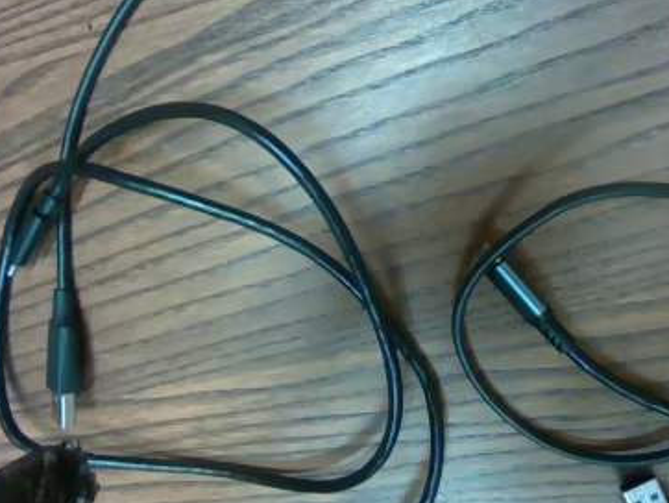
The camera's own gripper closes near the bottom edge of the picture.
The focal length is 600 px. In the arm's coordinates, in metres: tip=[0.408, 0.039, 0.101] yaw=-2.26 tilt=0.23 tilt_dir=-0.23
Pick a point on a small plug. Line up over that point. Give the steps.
Small plug: at (63, 363)
Going straight down, the gripper lands at: (419, 293)
Error right in the image ≈ -0.124 m
Error up in the image ≈ -0.029 m
Image right, in the arm's axes = (cos(yaw), sin(yaw)) = (cos(-2.26), sin(-2.26)) = (-0.636, -0.772)
Image up, in the arm's axes = (-sin(yaw), cos(yaw)) = (0.772, -0.636)
Move = error right × image right + error up × image up = -0.124 × (-0.636, -0.772) + (-0.029) × (0.772, -0.636) = (0.056, 0.114) m
New position = tip + move = (0.408, 0.039) + (0.056, 0.114) = (0.464, 0.153) m
Distance to move = √(0.056² + 0.114²) = 0.127 m
Lined up to begin with (within 0.02 m)? 0.127 ≥ 0.02, so no
